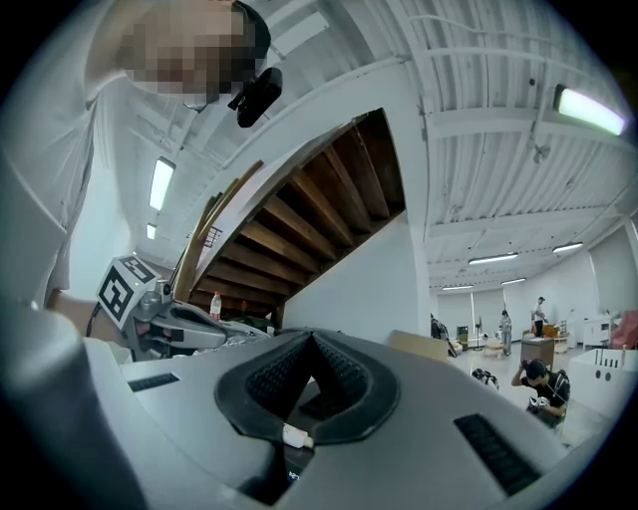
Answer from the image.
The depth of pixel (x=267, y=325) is 179 cm.
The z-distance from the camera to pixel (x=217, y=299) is 87 cm.
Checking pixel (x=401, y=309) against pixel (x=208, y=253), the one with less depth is pixel (x=208, y=253).
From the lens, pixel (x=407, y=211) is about 150 cm away.
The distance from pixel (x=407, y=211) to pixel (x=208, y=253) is 205 cm.
